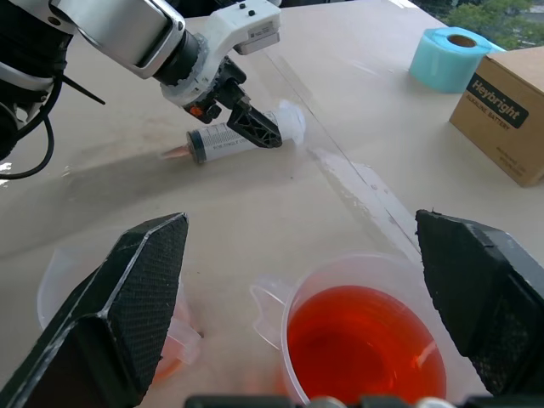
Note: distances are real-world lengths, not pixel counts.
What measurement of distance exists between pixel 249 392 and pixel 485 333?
0.183 meters

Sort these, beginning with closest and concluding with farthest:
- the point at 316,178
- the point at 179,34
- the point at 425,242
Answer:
the point at 425,242 → the point at 179,34 → the point at 316,178

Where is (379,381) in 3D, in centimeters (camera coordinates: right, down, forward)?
(6.8, 10.7, 20.1)

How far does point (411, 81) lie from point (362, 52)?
98 millimetres

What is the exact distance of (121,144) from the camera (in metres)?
0.374

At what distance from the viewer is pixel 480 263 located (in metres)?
0.071

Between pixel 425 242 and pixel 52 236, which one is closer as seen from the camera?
pixel 425 242

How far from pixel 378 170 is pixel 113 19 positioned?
0.888 ft

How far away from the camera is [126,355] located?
6.4cm

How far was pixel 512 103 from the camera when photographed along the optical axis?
1.100 ft

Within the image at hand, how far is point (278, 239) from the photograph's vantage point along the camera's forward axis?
29.8 cm

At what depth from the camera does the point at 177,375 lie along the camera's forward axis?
8.67 inches

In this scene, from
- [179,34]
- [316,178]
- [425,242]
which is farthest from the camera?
[316,178]

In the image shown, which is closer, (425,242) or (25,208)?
(425,242)

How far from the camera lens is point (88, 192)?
1.072ft

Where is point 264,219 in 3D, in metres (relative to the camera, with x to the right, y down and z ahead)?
(-0.002, 0.015, 0.312)

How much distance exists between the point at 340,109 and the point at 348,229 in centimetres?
18.6

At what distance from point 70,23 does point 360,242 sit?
0.277 meters

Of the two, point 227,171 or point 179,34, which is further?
point 227,171

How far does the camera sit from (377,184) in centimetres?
34.3

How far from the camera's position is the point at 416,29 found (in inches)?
22.88

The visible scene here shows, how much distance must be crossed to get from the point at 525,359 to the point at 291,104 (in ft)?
1.309

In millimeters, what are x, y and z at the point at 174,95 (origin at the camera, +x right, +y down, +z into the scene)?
(-78, -91, 284)
